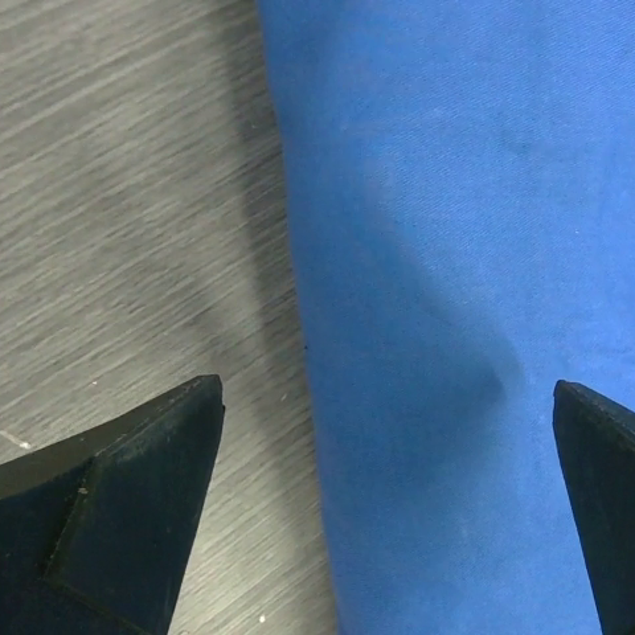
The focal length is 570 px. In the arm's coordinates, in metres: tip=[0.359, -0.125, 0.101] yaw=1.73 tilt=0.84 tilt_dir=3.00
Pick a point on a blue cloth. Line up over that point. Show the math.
Blue cloth: pixel (623, 191)
Where the gripper would land: (373, 382)
Gap right in the image ≈ 0.074 m
Gap up in the image ≈ 0.054 m
Image right, in the arm's axes = (cos(yaw), sin(yaw)) = (cos(1.73), sin(1.73)) = (-0.159, 0.987)
Image up, in the arm's axes = (-sin(yaw), cos(yaw)) = (-0.987, -0.159)
Move = gap right * image right + gap up * image up = 0.074 * (-0.159, 0.987) + 0.054 * (-0.987, -0.159) = (-0.065, 0.064) m
Goal = tip + move = (0.359, -0.125) + (-0.065, 0.064) = (0.294, -0.061) m
Length of the move = sqrt((-0.065)^2 + 0.064^2) = 0.091 m
Already lined up (within 0.02 m)? 0.091 >= 0.02, so no
